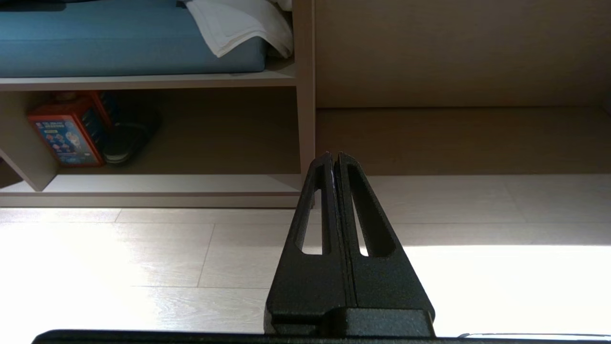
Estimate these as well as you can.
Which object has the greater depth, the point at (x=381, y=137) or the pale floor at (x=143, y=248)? The point at (x=381, y=137)
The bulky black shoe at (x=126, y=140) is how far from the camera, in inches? 38.6 inches
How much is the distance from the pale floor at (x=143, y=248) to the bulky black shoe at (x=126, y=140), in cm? 35.5 centimeters
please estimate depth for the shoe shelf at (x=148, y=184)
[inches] 36.3 inches
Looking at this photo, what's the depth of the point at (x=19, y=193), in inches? 36.3 inches
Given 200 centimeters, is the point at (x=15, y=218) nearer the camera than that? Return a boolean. True
